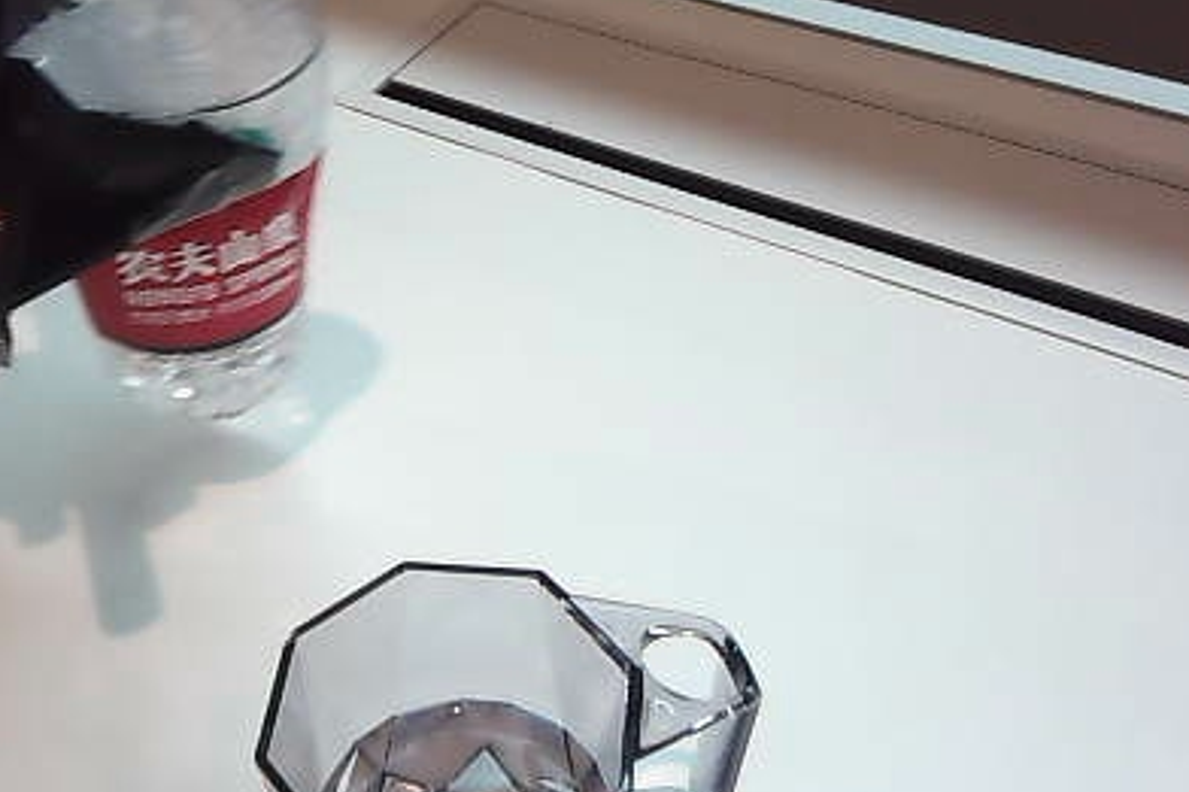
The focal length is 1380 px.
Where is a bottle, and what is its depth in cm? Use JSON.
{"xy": [159, 4], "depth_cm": 31.1}
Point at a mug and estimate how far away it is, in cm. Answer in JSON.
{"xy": [498, 772], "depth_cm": 36.3}
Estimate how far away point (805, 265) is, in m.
0.540
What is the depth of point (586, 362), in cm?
51.2
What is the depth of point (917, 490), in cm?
45.7
